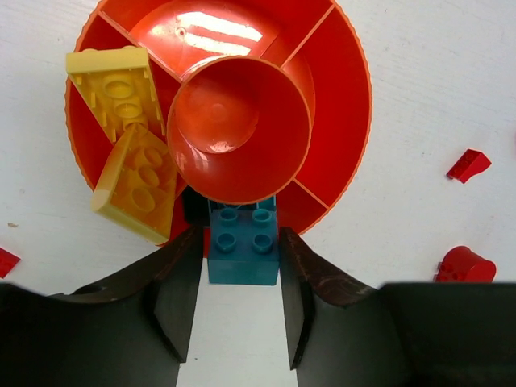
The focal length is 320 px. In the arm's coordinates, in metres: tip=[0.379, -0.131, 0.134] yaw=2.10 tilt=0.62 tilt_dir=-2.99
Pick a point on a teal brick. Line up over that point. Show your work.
Teal brick: pixel (243, 246)
Spot straight below the gripper: (240, 232)
Offset right in the picture ~ 0.001 m
Offset up in the picture ~ -0.005 m
Picture right, in the arm's axes = (cos(yaw), sin(yaw)) = (cos(2.10), sin(2.10)) = (-0.505, 0.863)
Picture up, in the arm's axes = (-sin(yaw), cos(yaw)) = (-0.863, -0.505)
Move = offset right * picture right + offset up * picture up = 0.001 * (-0.505, 0.863) + (-0.005) * (-0.863, -0.505) = (0.004, 0.003) m
Goal = tip + move = (0.379, -0.131) + (0.004, 0.003) = (0.383, -0.128) m
Length of the move = sqrt(0.004**2 + 0.003**2) = 0.005 m
Lined up already (within 0.02 m)? 0.005 < 0.02, so yes
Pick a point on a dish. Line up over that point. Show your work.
Dish: pixel (343, 97)
Spot straight below the gripper: (240, 232)
Offset right in the picture ~ 0.069 m
Offset up in the picture ~ 0.060 m
Picture right, in the arm's axes = (cos(yaw), sin(yaw)) = (cos(2.10), sin(2.10)) = (-0.505, 0.863)
Picture up, in the arm's axes = (-sin(yaw), cos(yaw)) = (-0.863, -0.505)
Move = offset right * picture right + offset up * picture up = 0.069 * (-0.505, 0.863) + 0.060 * (-0.863, -0.505) = (-0.087, 0.029) m
Goal = tip + move = (0.379, -0.131) + (-0.087, 0.029) = (0.292, -0.102) m
Length of the move = sqrt((-0.087)**2 + 0.029**2) = 0.092 m
Lined up already (within 0.02 m)? 0.092 >= 0.02, so no
